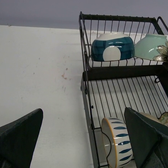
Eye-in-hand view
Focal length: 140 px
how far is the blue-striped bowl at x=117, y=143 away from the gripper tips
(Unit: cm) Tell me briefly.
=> Distance from the claw tips to the blue-striped bowl at x=117, y=143 is estimated at 16 cm.
